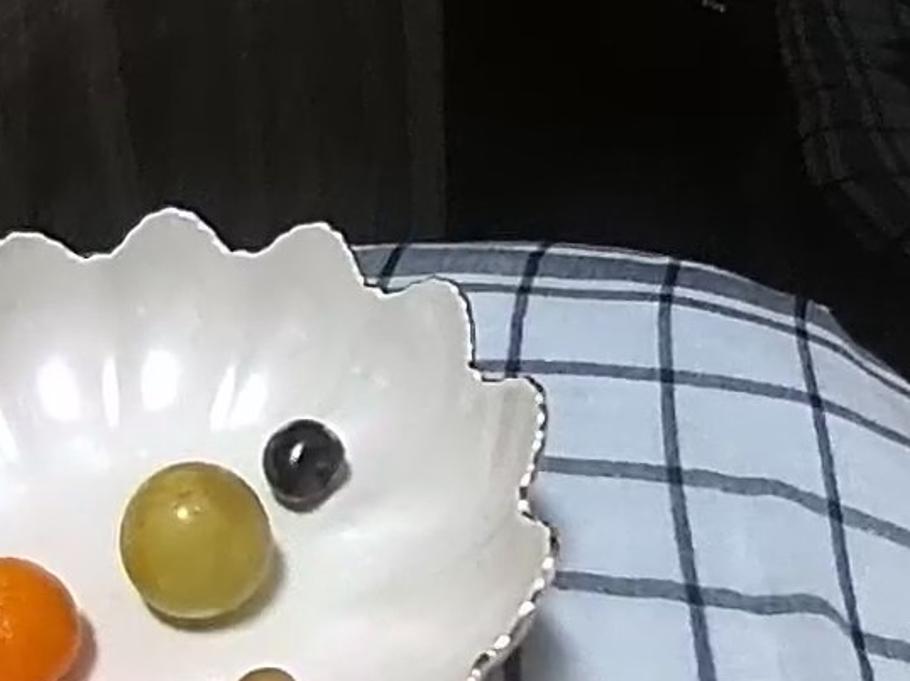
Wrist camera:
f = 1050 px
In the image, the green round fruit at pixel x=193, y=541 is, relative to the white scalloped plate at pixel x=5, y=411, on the right.
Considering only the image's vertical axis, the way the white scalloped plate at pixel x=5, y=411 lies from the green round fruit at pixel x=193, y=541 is up.
